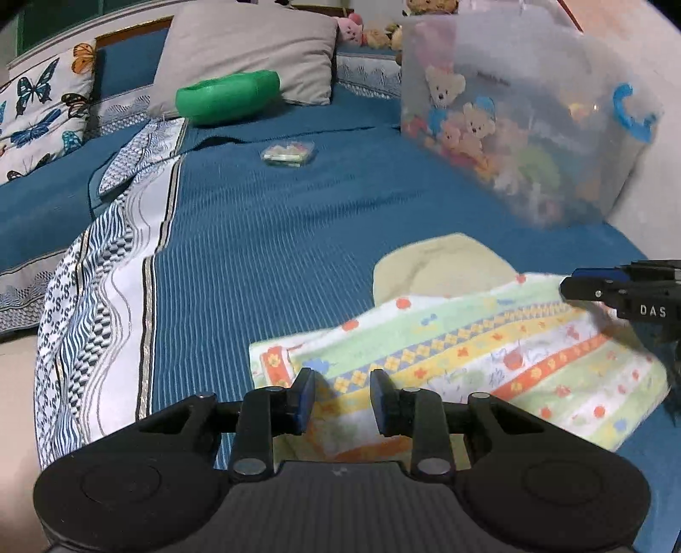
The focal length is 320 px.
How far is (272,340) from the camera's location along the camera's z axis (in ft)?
0.61

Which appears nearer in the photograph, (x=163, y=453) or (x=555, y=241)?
(x=163, y=453)

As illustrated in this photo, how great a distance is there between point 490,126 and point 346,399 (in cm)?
38.8

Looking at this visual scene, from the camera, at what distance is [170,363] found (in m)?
0.18

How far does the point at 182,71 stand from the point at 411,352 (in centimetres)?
104.1

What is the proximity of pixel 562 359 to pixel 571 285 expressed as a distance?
6.6cm

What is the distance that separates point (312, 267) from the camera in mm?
250

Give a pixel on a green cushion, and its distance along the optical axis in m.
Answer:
(228,98), 0.556 m

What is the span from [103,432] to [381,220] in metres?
0.29

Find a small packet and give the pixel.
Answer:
[290,153]

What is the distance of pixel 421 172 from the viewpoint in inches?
16.09

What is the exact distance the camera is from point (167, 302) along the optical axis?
0.719 ft

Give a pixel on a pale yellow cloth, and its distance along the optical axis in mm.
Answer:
(439, 264), 250 mm

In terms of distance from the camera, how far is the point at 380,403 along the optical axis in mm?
109

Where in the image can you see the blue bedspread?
(277, 238)

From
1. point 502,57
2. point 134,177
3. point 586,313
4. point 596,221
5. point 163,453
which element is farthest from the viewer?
point 134,177

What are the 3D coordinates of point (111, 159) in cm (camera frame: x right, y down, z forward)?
(-51.6, -31.3, 51.3)

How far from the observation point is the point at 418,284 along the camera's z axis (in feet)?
0.77

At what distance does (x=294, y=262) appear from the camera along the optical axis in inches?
9.99

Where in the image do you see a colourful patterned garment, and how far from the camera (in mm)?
[481, 362], 170 mm

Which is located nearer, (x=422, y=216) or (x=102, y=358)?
(x=102, y=358)

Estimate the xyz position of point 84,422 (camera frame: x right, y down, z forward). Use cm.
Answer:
(-17.2, 8.2, 14.6)

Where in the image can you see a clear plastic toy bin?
[524,128]
